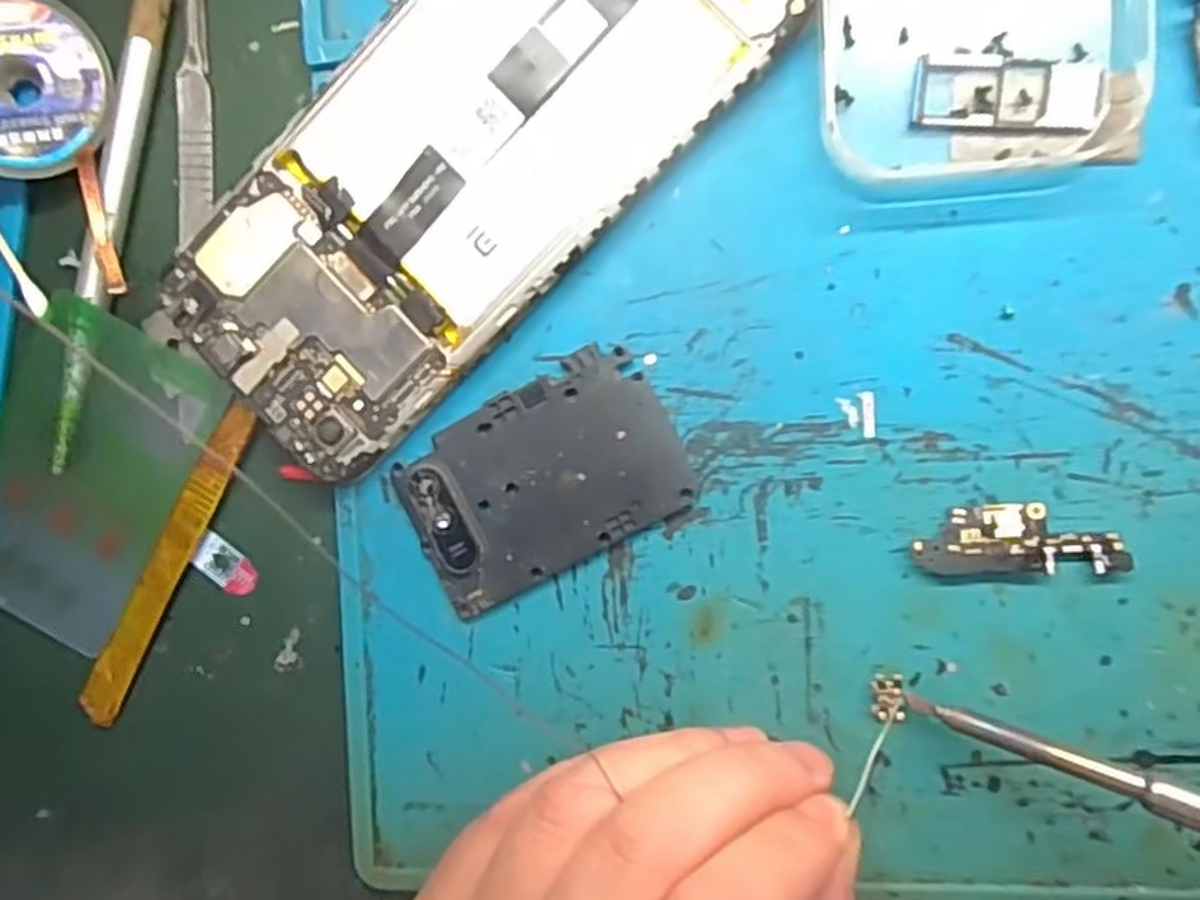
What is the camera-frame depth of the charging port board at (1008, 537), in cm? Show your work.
Opposite edges: (909, 547), (1123, 541)
Actual size across the view ≈ 4.7 cm
Size in the image = sqrt((1123 - 909)^2 + (547 - 541)^2) = 214 px
Focal length ≈ 860 px
Distance from the camera = focal length * actual size / size in the image = 860 * 4.7 / 214 = 18.9 cm
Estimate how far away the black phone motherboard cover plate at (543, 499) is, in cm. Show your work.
Opposite edges: (418, 540), (669, 414)
Actual size across the view ≈ 6.8 cm
Size in the image = sqrt((669 - 418)^2 + (540 - 414)^2) = 281 px
Distance from the camera = focal length * actual size / size in the image = 860 * 6.8 / 281 = 20.8 cm
